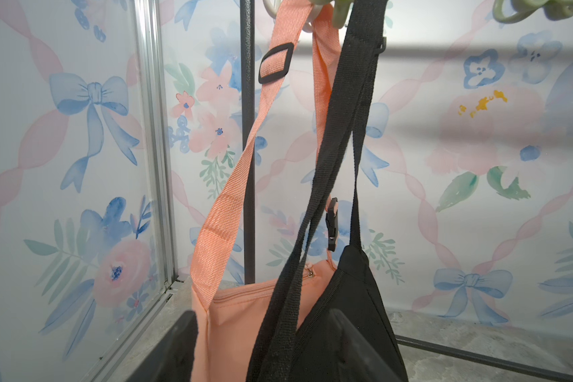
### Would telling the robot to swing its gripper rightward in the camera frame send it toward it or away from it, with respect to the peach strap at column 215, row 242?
Away from it

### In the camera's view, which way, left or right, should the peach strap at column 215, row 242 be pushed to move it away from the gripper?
Left

